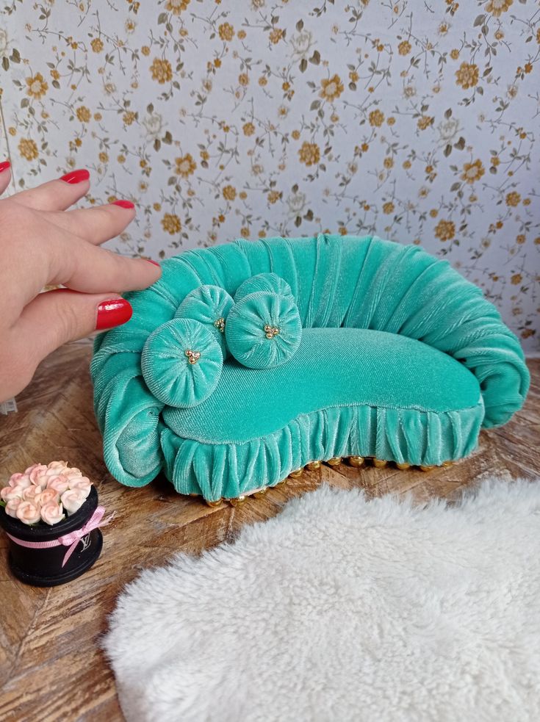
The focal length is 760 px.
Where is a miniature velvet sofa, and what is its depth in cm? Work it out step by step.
Location: (299, 363)
Endpoints: (96, 387), (516, 340)
Span in the image = sqrt((516 - 96)^2 + (387 - 340)^2) = 423 px
Real span: about 21.2 cm
Depth = focal length * real span / span in the image = 760 * 21.2 / 423 = 38.1 cm
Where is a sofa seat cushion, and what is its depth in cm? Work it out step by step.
Location: (324, 412)
Endpoints: (161, 445), (478, 383)
Span in the image = sqrt((478 - 161)^2 + (445 - 383)^2) = 323 px
Real span: about 16.2 cm
Depth = focal length * real span / span in the image = 760 * 16.2 / 323 = 38.1 cm
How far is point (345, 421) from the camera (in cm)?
38.3
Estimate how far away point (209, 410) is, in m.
0.355
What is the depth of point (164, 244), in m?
0.553
